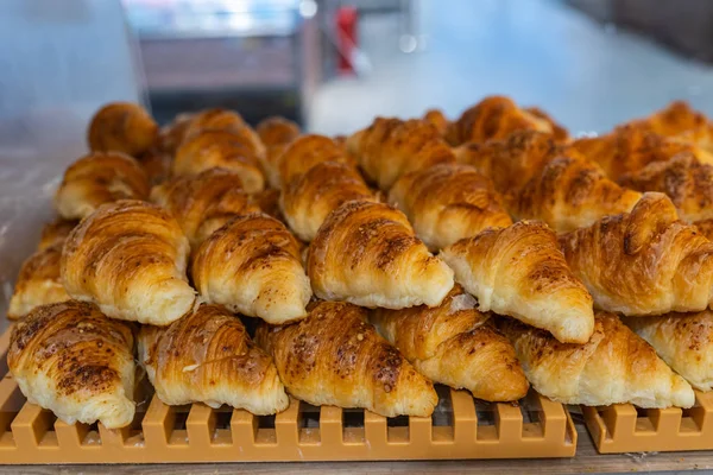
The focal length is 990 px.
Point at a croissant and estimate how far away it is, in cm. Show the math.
Location: (598, 366)
Edge pixels: (500, 328), (691, 390)
Size in the image = √((691 - 500)² + (390 - 328)²) = 201 px
Real size ≈ 11.5 cm
Distance = focal length · real size / size in the image = 990 · 11.5 / 201 = 56.6 cm
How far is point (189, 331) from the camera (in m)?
0.58
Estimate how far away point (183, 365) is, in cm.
57.3
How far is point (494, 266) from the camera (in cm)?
57.4
